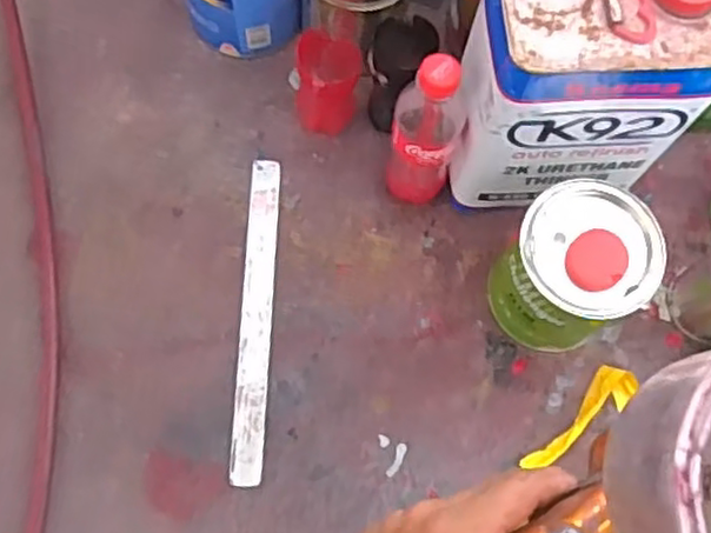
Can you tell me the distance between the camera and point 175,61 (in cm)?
78.6

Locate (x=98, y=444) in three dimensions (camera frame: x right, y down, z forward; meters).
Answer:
(-0.208, 0.144, 0.660)

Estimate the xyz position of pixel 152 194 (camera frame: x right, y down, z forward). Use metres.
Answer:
(-0.185, -0.066, 0.737)

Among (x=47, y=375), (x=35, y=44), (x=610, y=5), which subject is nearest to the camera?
(x=610, y=5)

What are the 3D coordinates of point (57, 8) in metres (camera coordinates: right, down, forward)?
(-0.293, -0.254, 0.794)

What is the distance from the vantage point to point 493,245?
2.395 feet

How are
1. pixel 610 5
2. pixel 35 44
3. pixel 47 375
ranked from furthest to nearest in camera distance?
pixel 35 44, pixel 47 375, pixel 610 5

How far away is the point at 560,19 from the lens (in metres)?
0.52

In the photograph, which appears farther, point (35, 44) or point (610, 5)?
point (35, 44)

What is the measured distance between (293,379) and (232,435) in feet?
0.23

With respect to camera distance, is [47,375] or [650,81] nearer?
[650,81]

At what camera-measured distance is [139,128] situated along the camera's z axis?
0.76 m

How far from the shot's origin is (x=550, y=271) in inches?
23.52

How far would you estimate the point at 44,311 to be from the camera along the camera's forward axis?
0.69 meters

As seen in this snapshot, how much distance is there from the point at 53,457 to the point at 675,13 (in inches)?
22.58

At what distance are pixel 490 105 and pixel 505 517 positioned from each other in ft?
1.04

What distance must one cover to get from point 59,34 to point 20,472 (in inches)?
16.16

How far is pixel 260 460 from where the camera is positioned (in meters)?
0.67

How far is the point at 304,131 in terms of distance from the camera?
756mm

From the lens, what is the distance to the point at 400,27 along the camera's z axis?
668 mm

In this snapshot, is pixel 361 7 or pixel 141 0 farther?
pixel 141 0

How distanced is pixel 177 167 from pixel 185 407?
22.3cm

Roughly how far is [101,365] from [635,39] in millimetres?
485
